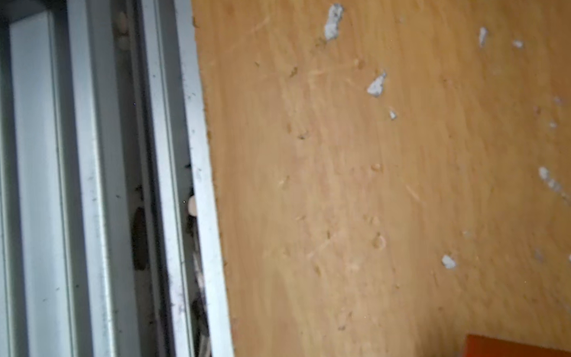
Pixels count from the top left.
Which object lies further away from the lens, the surface at (81, 130) or the surface at (460, 251)?
[A] the surface at (460, 251)
[B] the surface at (81, 130)
=> B
Compute the depth of the surface at (38, 14) in camera coordinates.
[A] 0.188 meters
[B] 0.069 meters
[C] 0.310 meters
[D] 0.114 meters
=> A
Depth reading at the surface at (247, 140)?
[A] 0.143 meters
[B] 0.274 meters
=> A
distance from the surface at (303, 222) to the surface at (284, 74)?
[A] 0.090 meters
[B] 0.047 meters
=> B
Depth reading at the surface at (303, 222)?
[A] 0.062 meters
[B] 0.276 meters
[C] 0.131 meters
=> C
